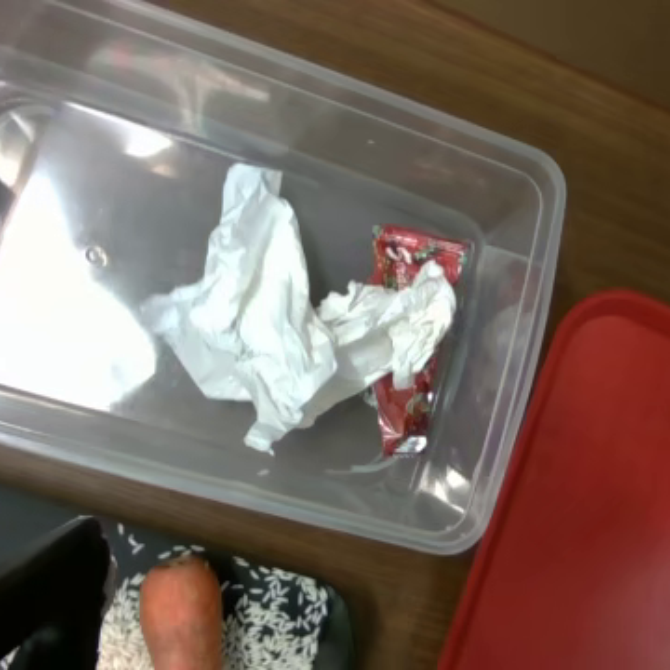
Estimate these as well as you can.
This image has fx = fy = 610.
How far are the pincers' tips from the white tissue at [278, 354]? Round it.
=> 22 cm
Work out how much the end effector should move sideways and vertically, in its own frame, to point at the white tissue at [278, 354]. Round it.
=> left 6 cm, down 7 cm
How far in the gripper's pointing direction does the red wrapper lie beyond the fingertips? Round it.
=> 26 cm
